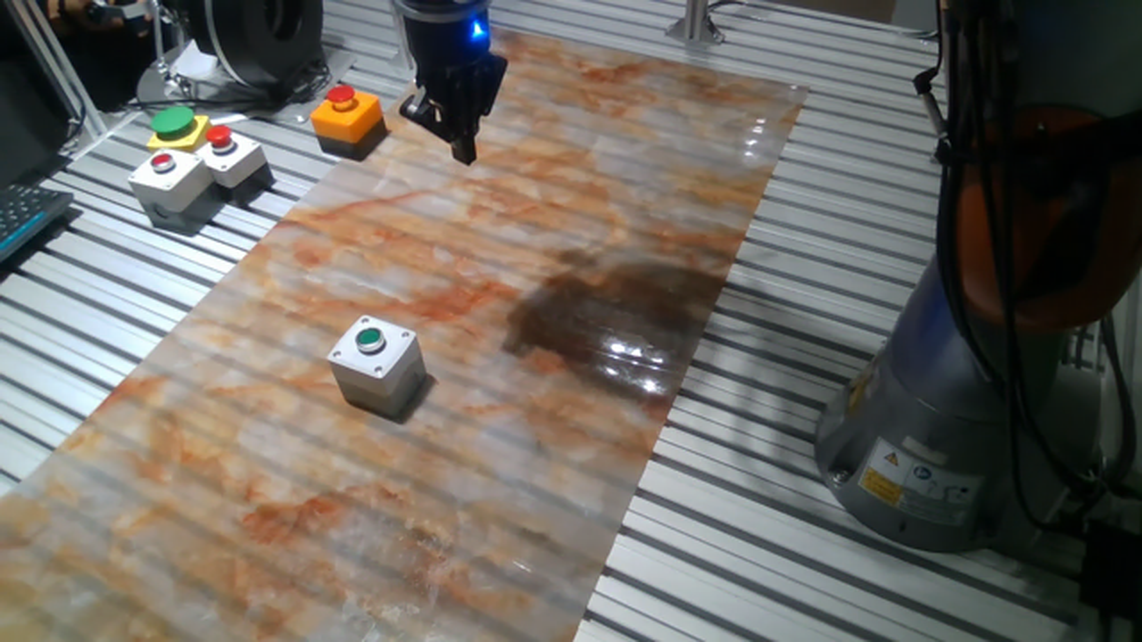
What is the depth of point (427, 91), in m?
0.74
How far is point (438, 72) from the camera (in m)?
0.74
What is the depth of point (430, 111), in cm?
75.4
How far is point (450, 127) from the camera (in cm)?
79.3
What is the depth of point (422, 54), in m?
0.72
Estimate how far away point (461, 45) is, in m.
0.71
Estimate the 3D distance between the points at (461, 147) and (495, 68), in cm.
8.3
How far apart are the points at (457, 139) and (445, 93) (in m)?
0.06
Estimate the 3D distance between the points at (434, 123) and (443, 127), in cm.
1.5
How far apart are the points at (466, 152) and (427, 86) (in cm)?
9.9
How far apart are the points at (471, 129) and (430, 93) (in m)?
0.08
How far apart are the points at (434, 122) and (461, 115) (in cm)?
3.1
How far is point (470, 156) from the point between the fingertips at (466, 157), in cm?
1.4
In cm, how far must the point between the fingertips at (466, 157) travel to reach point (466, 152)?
2.2
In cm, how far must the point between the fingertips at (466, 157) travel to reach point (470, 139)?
2.3
